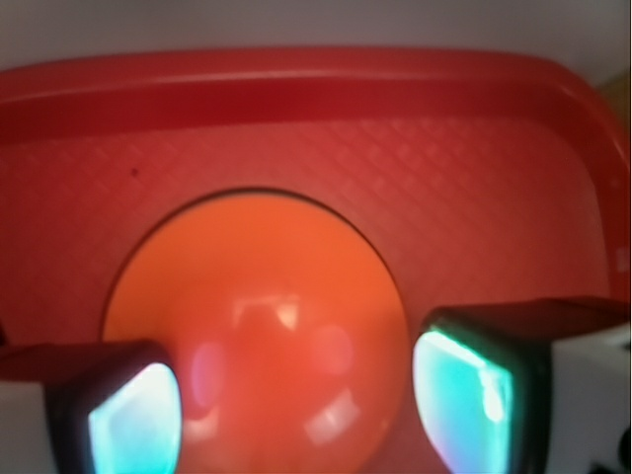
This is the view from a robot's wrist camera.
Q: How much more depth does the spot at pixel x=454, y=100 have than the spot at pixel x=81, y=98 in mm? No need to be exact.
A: about 21 millimetres
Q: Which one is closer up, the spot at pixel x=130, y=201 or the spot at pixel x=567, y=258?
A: the spot at pixel x=130, y=201
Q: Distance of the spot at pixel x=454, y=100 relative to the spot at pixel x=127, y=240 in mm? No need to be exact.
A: about 121 millimetres
